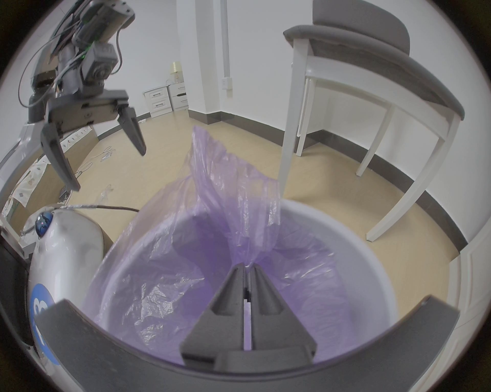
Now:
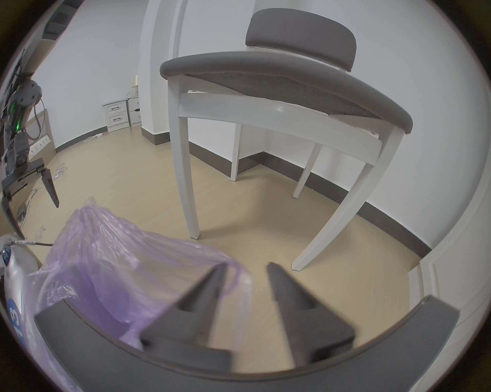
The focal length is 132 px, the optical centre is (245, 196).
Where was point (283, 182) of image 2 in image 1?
[345, 160]
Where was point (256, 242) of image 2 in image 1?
[333, 212]
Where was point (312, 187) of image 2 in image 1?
[372, 168]
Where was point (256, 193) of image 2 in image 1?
[323, 169]
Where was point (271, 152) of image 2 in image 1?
[332, 130]
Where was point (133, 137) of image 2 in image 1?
[181, 119]
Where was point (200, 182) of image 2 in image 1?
[267, 156]
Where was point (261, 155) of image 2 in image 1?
[320, 133]
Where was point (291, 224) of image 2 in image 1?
[360, 199]
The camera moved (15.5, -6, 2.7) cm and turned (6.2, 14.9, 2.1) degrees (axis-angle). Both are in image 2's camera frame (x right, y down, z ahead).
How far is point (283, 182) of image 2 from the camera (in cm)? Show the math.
In image 1: (345, 160)
Lens distortion: too large to triangulate
Depth by eye ≈ 73.9 cm
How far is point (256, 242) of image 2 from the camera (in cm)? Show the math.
In image 1: (333, 212)
Lens distortion: too large to triangulate
Depth by eye ≈ 42.3 cm
